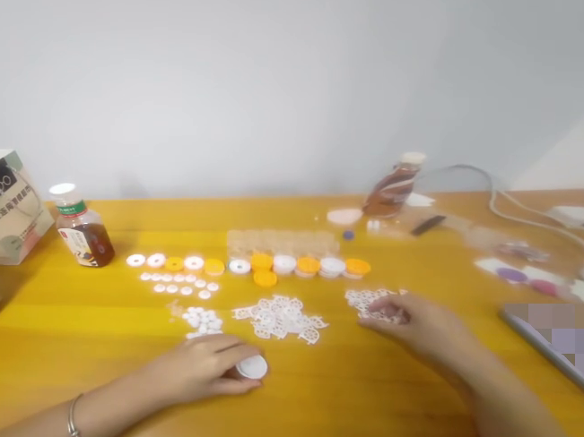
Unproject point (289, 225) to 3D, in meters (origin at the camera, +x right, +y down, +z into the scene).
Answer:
(-0.007, 0.019, 0.609)

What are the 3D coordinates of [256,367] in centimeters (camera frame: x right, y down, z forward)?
(-3.8, 22.3, 33.0)

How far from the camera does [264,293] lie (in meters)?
0.45

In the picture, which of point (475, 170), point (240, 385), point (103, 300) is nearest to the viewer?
point (240, 385)

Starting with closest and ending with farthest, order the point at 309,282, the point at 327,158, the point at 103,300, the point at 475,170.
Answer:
the point at 103,300 → the point at 309,282 → the point at 475,170 → the point at 327,158

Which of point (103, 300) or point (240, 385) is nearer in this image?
point (240, 385)

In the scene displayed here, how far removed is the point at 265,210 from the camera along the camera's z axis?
25.75 inches

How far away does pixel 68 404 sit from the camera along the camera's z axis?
21.1 centimetres

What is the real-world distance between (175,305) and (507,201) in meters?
0.75

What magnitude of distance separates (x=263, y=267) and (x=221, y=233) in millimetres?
123

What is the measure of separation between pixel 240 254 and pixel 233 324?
162mm

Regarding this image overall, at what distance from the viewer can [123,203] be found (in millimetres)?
584

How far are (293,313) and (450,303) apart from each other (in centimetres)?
22.0

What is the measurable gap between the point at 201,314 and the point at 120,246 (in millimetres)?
234

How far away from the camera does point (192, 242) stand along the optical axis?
0.51m

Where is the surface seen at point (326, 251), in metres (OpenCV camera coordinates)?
(0.052, 0.076, 0.553)

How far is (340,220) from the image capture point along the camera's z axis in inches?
25.99

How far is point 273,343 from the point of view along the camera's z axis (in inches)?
14.73

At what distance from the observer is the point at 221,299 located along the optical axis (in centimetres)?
41.7

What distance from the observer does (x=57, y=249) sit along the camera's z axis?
42.7 cm

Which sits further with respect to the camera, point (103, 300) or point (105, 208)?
point (105, 208)

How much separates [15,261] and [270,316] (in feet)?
1.49

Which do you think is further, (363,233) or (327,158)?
(327,158)
